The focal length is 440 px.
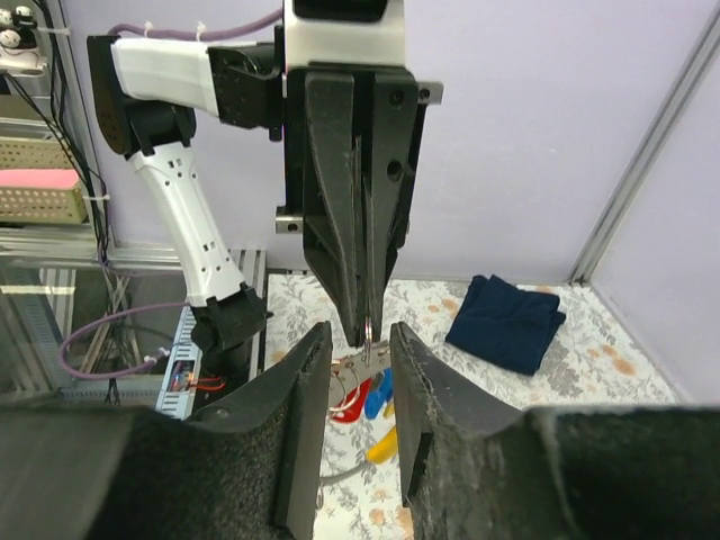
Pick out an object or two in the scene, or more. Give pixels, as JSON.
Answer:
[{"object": "ring", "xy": [368, 330]}]

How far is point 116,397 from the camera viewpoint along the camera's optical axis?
1.968 ft

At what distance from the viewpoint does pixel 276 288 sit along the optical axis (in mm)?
820

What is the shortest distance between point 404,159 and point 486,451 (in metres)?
0.18

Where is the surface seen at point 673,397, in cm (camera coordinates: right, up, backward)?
(53.4, -21.2, -75.1)

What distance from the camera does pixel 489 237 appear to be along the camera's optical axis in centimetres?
95.4

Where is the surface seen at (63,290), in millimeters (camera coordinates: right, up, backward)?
(-512, -27, -743)

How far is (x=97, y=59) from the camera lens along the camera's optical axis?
1.428ft

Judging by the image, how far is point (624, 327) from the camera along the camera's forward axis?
0.89 metres

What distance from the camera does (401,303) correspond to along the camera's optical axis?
0.84 metres

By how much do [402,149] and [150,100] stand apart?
38.7 centimetres

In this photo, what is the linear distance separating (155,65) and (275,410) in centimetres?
43.1

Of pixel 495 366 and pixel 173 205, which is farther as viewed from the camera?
pixel 495 366

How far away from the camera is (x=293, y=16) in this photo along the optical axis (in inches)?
7.88

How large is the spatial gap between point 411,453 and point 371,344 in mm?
116

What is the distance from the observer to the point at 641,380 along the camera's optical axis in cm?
77.2

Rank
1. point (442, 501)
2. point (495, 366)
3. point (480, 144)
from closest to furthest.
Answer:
point (442, 501) → point (495, 366) → point (480, 144)

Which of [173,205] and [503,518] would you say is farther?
[173,205]
